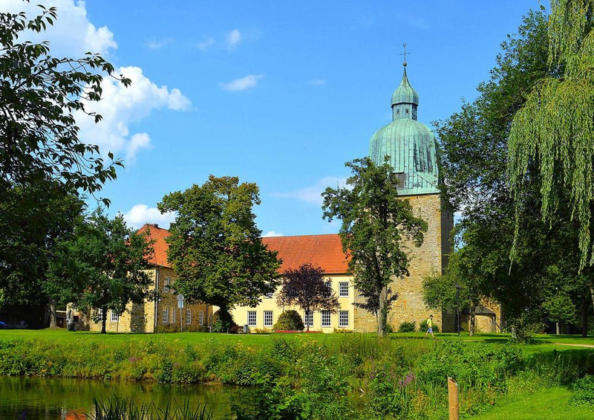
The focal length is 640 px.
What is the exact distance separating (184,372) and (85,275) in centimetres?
1774

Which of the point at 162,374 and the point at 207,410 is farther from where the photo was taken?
the point at 162,374

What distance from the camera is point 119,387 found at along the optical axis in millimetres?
21406

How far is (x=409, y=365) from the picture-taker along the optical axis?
725 inches

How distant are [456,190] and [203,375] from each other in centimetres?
1105

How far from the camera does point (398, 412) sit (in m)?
12.6

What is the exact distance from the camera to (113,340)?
27.5 metres

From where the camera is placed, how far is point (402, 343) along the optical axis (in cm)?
2053

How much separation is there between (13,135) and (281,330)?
45133 mm

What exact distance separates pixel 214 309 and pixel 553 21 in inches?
1922

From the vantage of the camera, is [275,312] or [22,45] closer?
[22,45]

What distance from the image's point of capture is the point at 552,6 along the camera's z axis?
13.2 meters

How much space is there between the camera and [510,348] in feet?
60.0

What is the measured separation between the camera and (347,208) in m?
33.5

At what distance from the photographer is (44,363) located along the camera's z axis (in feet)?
82.8

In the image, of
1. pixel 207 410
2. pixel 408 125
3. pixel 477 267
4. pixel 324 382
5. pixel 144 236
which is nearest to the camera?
pixel 324 382

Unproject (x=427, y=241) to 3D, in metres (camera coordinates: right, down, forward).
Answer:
(10.56, 2.53, 51.69)

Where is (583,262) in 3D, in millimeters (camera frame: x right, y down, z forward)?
(5300, 962, 11812)

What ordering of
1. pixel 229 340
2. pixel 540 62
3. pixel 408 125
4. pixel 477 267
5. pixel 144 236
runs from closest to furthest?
pixel 540 62, pixel 477 267, pixel 229 340, pixel 144 236, pixel 408 125

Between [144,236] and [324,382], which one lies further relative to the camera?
[144,236]

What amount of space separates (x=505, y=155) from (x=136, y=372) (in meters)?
15.1

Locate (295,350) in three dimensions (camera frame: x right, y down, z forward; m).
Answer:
(-0.03, 4.32, 19.64)

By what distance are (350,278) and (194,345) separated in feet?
99.1
